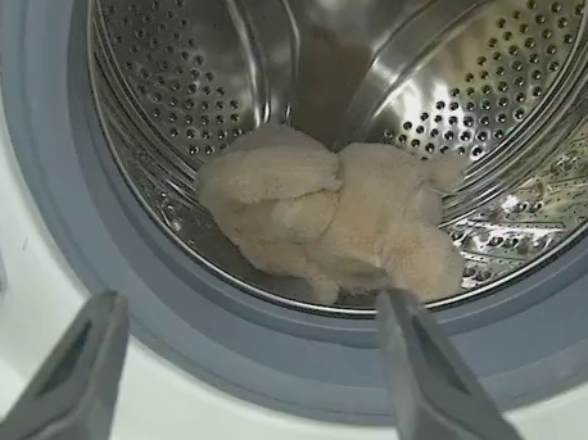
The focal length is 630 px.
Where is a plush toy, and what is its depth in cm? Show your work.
Location: (330, 214)
Edge pixels: (199, 195), (451, 241)
Size in the image = √((451 - 199)² + (241 - 195)²) = 256 px
Physical size ≈ 20.4 cm
Distance from the camera = focal length × physical size / size in the image = 630 × 20.4 / 256 = 50.2 cm
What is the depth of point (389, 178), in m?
0.524
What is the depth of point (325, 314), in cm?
41.3
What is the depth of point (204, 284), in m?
0.387
